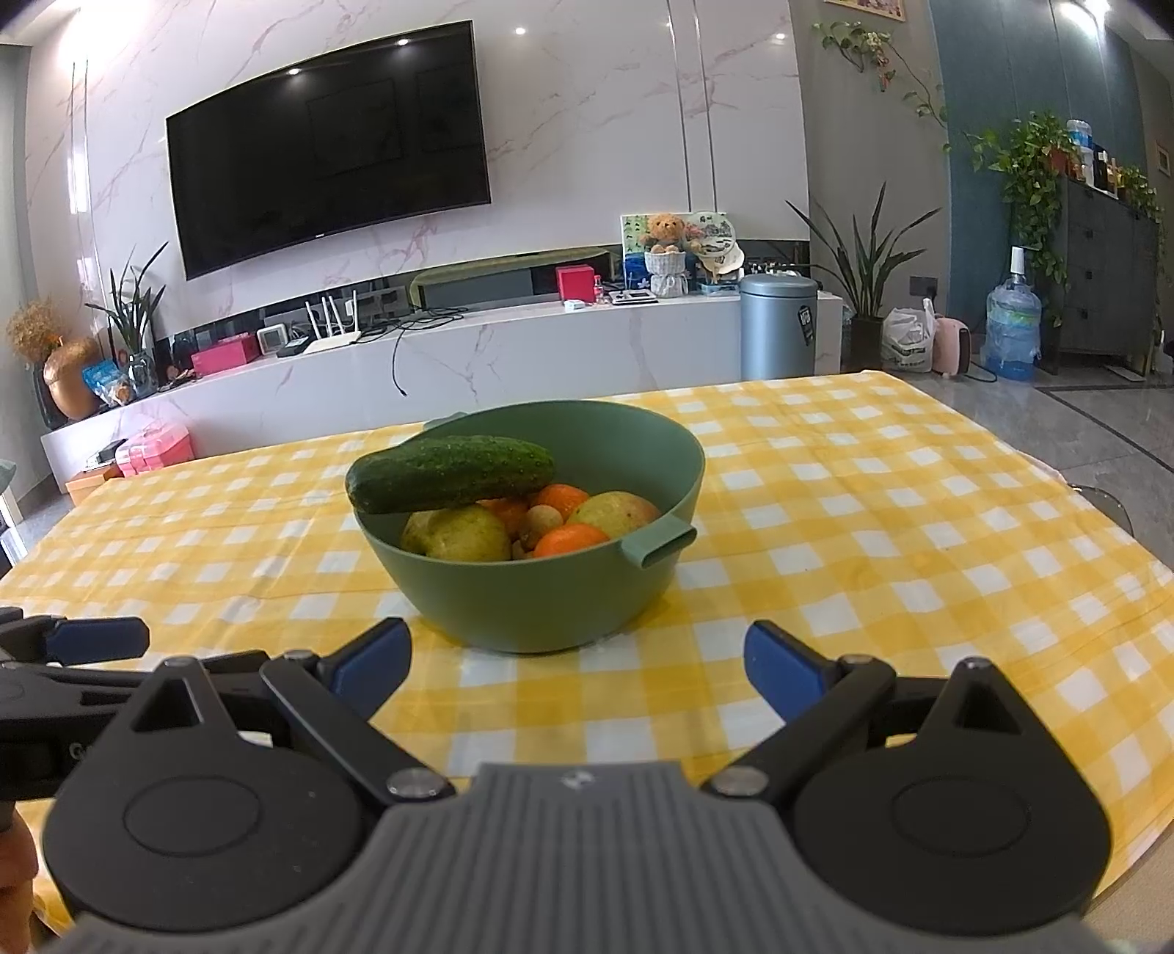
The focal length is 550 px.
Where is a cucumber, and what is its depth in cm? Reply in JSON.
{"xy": [425, 472], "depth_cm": 27.6}
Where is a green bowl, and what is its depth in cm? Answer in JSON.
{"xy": [552, 604], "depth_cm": 23.8}
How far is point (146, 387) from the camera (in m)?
1.68
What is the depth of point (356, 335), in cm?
173.6
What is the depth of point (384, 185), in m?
1.54
